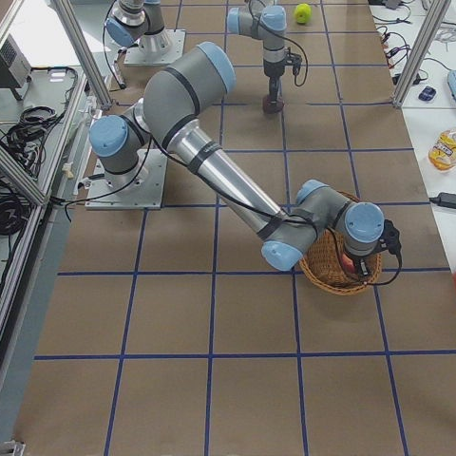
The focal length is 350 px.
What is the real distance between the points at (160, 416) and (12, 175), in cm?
149.9
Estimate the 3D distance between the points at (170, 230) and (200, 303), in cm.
27.2
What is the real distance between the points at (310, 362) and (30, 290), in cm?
165.8
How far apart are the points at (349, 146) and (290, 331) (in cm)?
72.4
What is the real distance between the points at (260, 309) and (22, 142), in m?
1.963
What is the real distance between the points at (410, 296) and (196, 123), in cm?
78.2
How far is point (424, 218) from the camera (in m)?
1.150
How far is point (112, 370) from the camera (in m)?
0.932
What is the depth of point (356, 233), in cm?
69.8
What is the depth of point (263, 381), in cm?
91.6
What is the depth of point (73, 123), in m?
2.338
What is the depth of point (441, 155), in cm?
129.4
